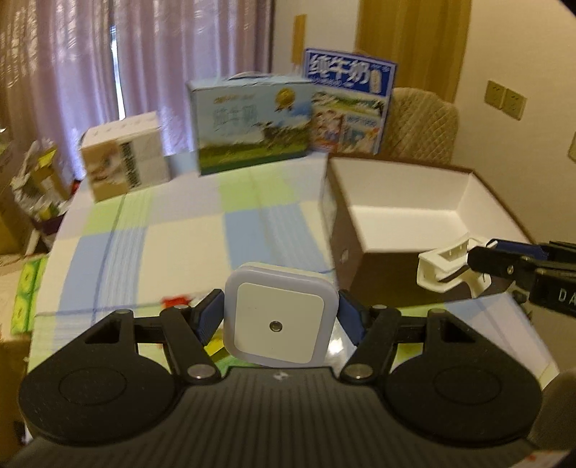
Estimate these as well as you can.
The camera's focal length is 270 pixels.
(1) Farther one, the surface at <295, 199> or the surface at <276, 281>? Answer in JSON.
Solution: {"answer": "surface at <295, 199>"}
(2) Given the surface at <257, 102> and the surface at <110, 337>, return the one farther from the camera. Answer in JSON.
Solution: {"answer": "surface at <257, 102>"}
(3) The surface at <216, 341>: more than 0.5 m from the lens or not? Answer in JSON.
Solution: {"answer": false}
(4) What's the range from the camera to the surface at <143, 117>? (in meters) No need to be exact. Answer in JSON.
Solution: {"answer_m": 0.52}
(5) Camera-to-surface at <413, 279> range? (in meters) No need to be exact. Answer in JSON.
Solution: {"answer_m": 0.31}
